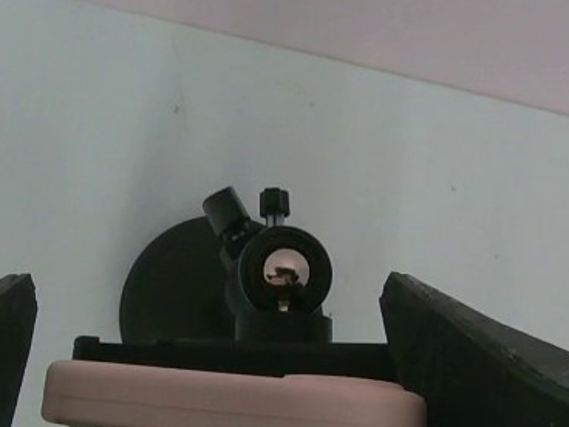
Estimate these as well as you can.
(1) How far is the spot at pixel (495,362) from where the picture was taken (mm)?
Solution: around 95 millimetres
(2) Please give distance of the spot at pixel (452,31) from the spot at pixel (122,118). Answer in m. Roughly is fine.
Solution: around 0.20 metres
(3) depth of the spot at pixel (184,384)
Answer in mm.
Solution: around 112 millimetres
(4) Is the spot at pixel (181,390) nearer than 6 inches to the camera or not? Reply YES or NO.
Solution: YES
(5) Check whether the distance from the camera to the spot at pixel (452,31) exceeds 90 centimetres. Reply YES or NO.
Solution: NO
